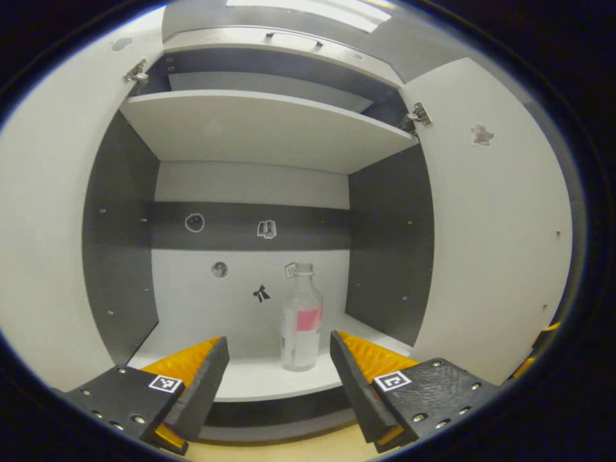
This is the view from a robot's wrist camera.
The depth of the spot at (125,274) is 22.9 cm.
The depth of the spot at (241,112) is 24.3 cm.
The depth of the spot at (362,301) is 47.9 cm.
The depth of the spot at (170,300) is 37.0 cm.
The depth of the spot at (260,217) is 46.4 cm.
